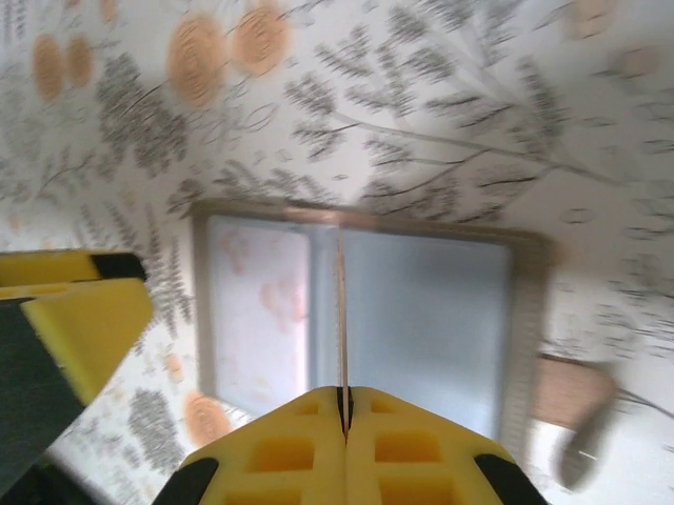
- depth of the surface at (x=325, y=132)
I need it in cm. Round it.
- ~16 centimeters
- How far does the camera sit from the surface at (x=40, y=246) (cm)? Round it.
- ~32 centimeters
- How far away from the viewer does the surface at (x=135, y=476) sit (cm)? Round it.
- ~29 centimeters
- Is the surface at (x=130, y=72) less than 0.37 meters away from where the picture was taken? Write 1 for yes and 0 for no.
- 1
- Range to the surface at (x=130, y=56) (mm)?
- ~219 millimeters
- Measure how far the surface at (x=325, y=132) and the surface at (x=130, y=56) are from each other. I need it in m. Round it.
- ~0.14 meters
